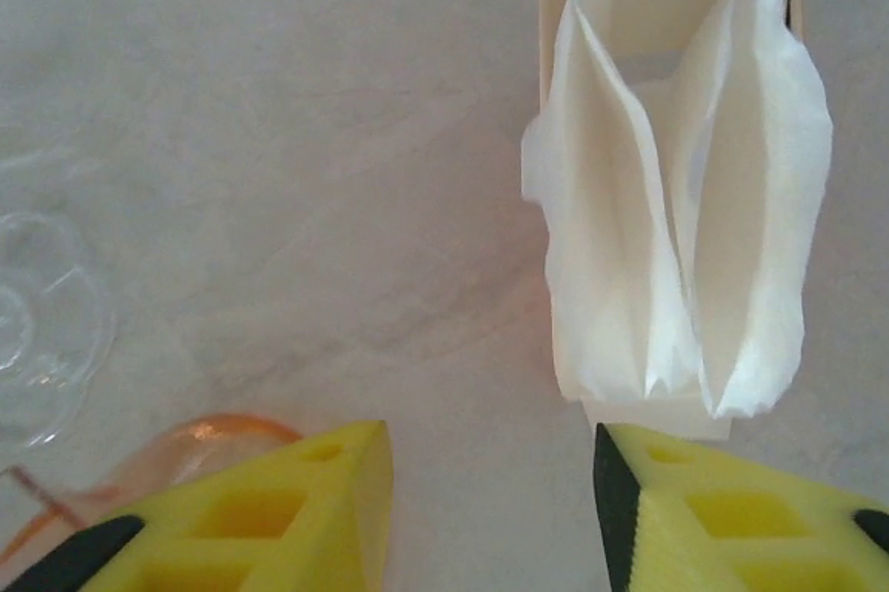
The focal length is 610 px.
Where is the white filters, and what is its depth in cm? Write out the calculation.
Pixel: (685, 146)
Edges: (522, 146), (831, 146)
Span in the image = 831 − 522 = 309 px
Real span ≈ 6.0 cm
Depth = focal length × real span / span in the image = 610 × 6.0 / 309 = 11.8 cm
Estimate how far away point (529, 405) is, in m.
0.216
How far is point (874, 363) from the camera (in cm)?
20.3
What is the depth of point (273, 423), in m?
0.228
